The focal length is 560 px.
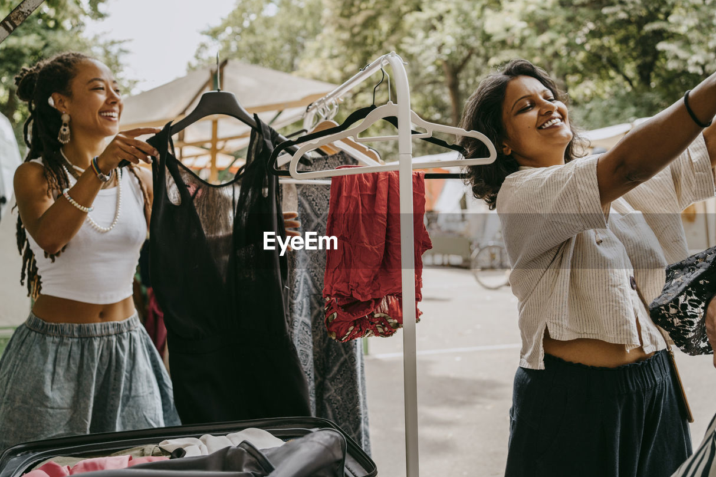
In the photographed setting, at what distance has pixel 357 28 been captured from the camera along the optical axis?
14.7m

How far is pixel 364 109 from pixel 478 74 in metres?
14.9

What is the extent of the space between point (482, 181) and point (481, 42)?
12758mm

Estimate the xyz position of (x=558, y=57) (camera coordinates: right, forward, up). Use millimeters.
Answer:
(4652, 13083, 4194)

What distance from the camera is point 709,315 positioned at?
1.03m

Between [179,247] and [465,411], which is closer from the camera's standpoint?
[179,247]

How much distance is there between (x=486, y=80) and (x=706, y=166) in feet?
2.18

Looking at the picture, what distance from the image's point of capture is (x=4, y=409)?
192 centimetres

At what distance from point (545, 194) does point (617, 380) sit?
0.55 metres

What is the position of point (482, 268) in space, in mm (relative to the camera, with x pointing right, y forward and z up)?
(2715, 12330, -658)

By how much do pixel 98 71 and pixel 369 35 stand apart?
540 inches

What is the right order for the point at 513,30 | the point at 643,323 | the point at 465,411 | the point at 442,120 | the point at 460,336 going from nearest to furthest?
the point at 643,323 < the point at 465,411 < the point at 460,336 < the point at 513,30 < the point at 442,120

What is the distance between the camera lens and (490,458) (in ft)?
12.3

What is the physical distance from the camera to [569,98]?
1906 mm

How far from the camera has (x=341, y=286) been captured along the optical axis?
1.69m

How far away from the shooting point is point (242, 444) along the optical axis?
111 centimetres

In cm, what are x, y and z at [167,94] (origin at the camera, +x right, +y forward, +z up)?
(-180, 534, 137)

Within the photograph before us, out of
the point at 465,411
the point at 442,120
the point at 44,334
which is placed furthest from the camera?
the point at 442,120

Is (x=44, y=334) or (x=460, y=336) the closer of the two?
(x=44, y=334)

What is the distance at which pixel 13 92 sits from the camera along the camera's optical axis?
39.6 ft

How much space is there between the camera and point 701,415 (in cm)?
418

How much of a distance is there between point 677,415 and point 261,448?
1161 mm

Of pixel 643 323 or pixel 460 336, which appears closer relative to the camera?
pixel 643 323
